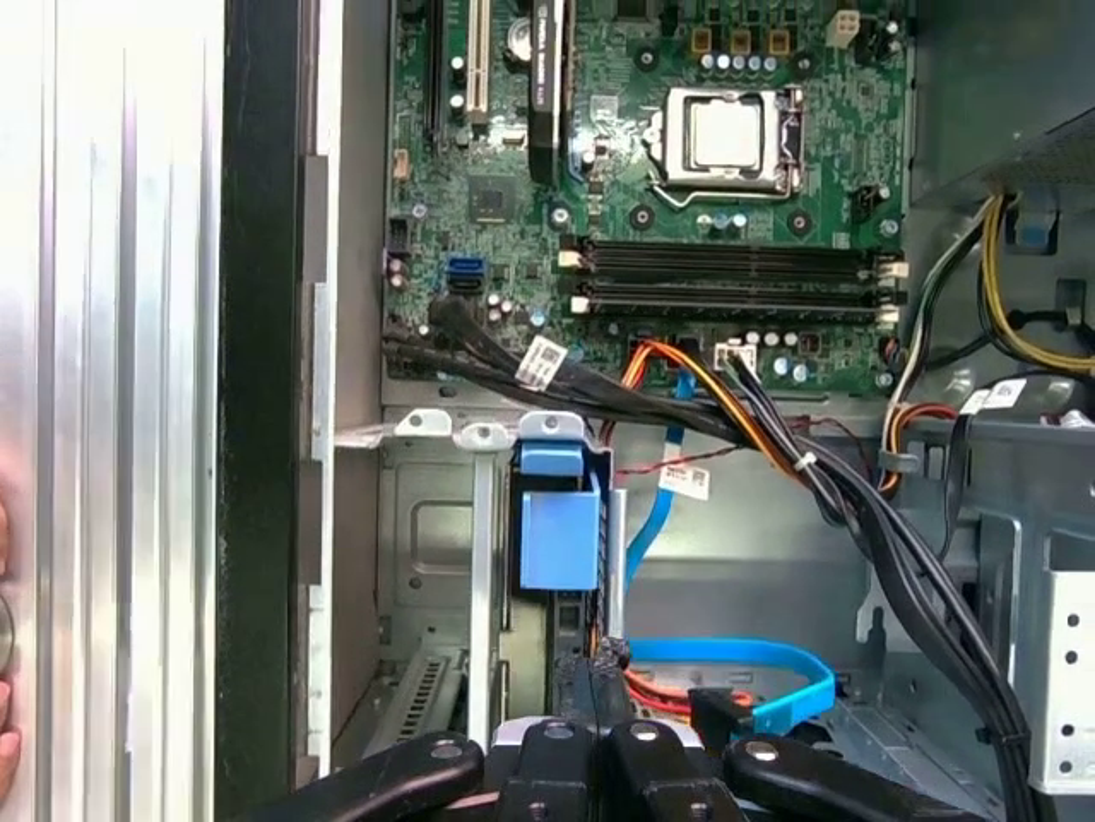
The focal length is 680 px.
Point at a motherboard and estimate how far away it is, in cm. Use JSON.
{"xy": [621, 172], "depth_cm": 31.8}
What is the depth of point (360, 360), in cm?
28.6
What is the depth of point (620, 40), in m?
0.318
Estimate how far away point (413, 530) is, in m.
0.336
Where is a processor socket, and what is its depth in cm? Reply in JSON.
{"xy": [728, 144], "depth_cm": 31.4}
